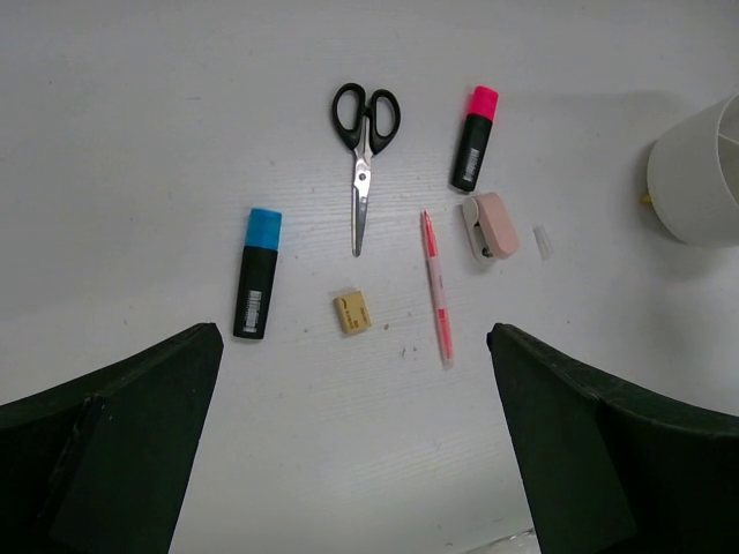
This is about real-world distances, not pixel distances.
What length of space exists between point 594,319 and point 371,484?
0.909 ft

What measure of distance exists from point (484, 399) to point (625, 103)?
14.83 inches

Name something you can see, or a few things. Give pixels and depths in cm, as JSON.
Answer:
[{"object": "black-handled scissors", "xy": [363, 139], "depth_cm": 40.9}]

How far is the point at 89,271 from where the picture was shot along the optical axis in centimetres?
33.8

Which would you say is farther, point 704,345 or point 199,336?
point 704,345

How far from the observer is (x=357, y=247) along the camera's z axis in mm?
398

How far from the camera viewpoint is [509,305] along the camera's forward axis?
0.44 meters

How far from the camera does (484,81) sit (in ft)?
1.51

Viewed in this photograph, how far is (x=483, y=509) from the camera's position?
0.40 metres

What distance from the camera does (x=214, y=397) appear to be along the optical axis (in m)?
0.35

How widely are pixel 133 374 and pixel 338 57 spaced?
394 millimetres

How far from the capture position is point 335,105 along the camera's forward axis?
403 millimetres

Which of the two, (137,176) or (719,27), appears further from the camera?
(719,27)

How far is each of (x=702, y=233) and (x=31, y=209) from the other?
590 millimetres

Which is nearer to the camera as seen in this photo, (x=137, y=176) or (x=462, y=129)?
(x=137, y=176)

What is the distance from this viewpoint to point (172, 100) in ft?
1.21

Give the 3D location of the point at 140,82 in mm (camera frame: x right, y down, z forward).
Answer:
(-190, -164, 365)

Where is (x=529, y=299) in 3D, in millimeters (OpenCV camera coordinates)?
(154, 16, 443)
